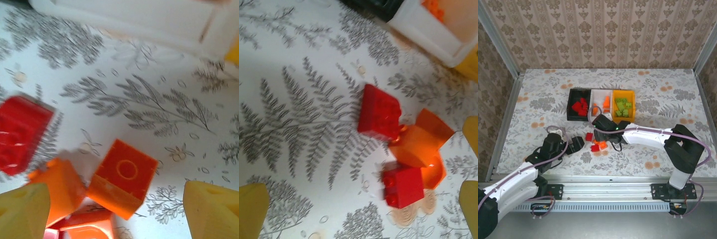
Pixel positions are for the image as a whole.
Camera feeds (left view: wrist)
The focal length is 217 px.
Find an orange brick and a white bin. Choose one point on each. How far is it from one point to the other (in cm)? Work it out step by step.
Orange brick: pixel (123, 177), depth ≈ 12.4 cm
White bin: pixel (123, 7), depth ≈ 11.9 cm
Offset in the image plane ≈ 9.5 cm
Depth offset = 12.4 - 11.9 = 0.5 cm
Total distance = √(offset in the image plane² + depth offset²) = √(9.5² + 0.5²) = 9.5 cm
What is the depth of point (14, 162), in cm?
13.7
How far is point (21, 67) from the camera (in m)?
0.165
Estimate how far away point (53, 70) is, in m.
0.162
